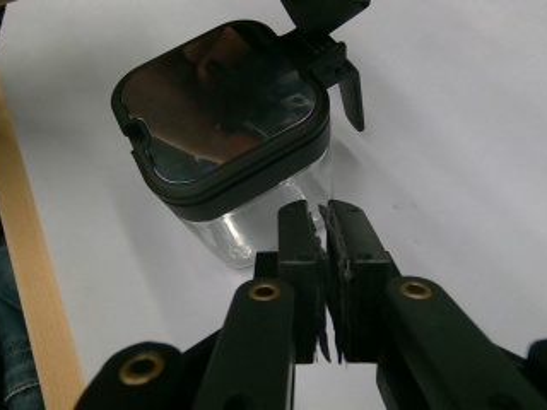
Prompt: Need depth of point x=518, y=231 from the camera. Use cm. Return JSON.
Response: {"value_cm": 18.3}

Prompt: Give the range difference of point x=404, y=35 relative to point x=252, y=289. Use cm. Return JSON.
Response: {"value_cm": 18.7}

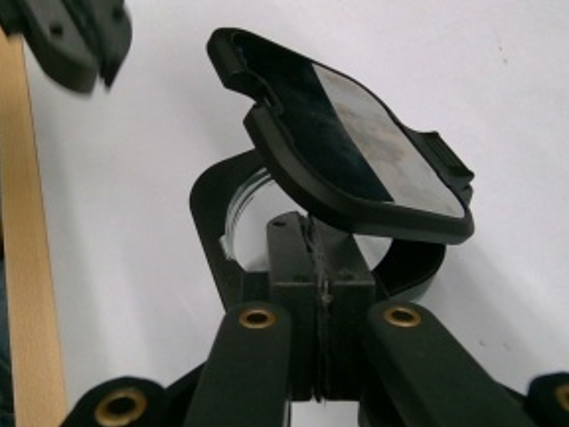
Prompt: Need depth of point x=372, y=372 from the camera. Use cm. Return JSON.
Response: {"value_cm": 7.0}

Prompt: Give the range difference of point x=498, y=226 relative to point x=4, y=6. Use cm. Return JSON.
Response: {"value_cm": 12.3}

